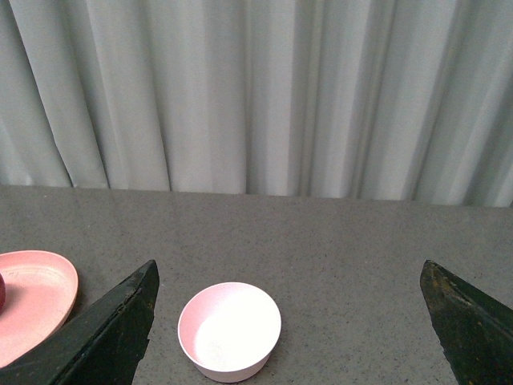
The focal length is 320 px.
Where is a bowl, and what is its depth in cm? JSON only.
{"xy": [230, 329], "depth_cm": 41.7}
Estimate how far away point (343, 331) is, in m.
0.415
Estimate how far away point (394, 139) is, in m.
0.662
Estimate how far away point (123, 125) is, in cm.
63.5
